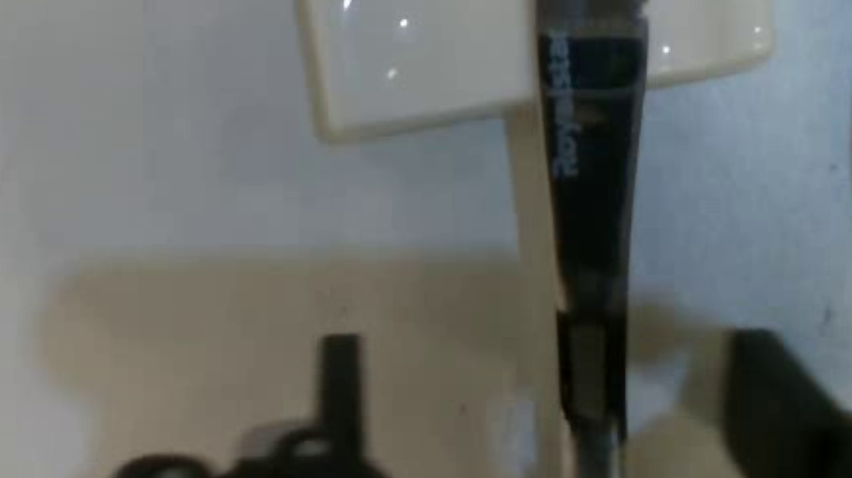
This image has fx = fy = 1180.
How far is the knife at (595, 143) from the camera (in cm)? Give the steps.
Actual span ≈ 1.5 cm
Opposite edges: (547, 145), (638, 143)
Apparent span = sqrt((638 - 547)^2 + (145 - 143)^2) = 91 px
Distance from the camera = focal length * actual span / apparent span = 1180 * 1.5 / 91 = 19.5 cm
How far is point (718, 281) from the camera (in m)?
0.206
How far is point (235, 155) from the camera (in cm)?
21.8
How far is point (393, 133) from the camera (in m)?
0.210
